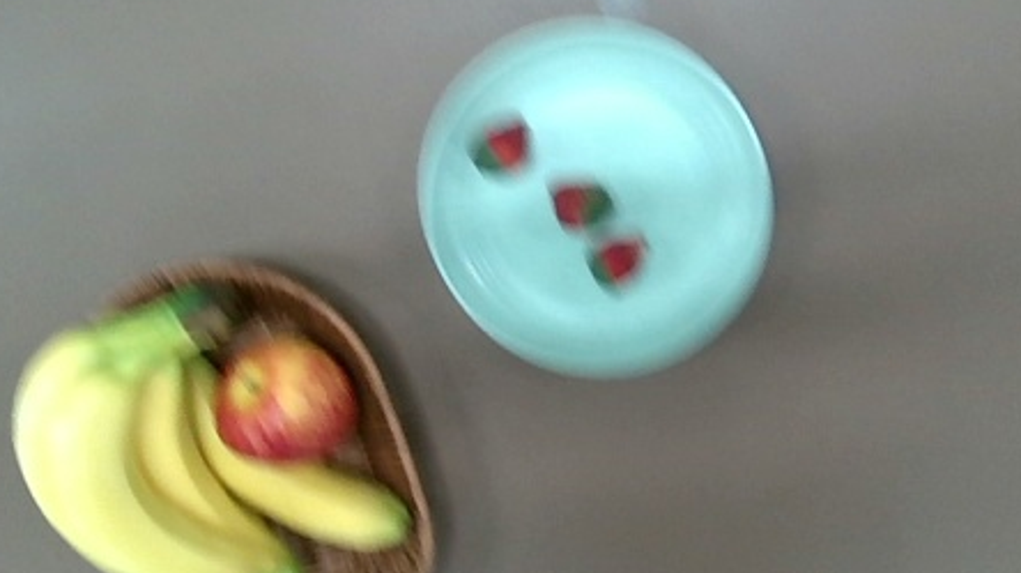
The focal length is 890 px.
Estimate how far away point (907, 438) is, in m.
0.554
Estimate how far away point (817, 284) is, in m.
0.534
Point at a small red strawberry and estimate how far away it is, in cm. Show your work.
Pixel: (580, 205)
Edge pixels: (555, 208), (613, 202)
Span in the image = √((613 - 555)² + (208 - 202)²) = 58 px
Actual span ≈ 3.3 cm
Distance = focal length × actual span / span in the image = 890 × 3.3 / 58 = 50.6 cm
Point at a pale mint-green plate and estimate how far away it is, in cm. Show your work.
Pixel: (622, 107)
Edge pixels: (515, 36), (676, 359)
Span in the image = √((676 - 515)² + (359 - 36)²) = 361 px
Actual span ≈ 20.6 cm
Distance = focal length × actual span / span in the image = 890 × 20.6 / 361 = 50.8 cm
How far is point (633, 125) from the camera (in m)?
0.512
